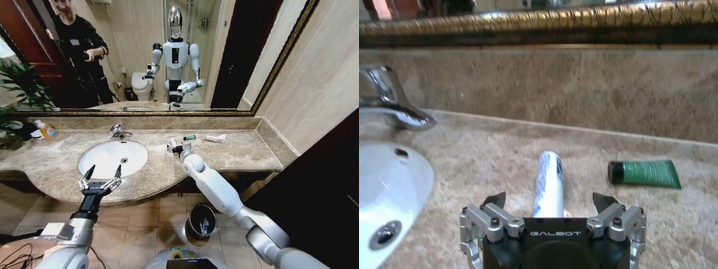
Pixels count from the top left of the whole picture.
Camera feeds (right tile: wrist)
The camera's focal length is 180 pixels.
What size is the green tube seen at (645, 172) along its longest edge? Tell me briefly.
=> 0.103 m.
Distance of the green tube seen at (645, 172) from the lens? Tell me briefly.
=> Approximately 0.265 m.
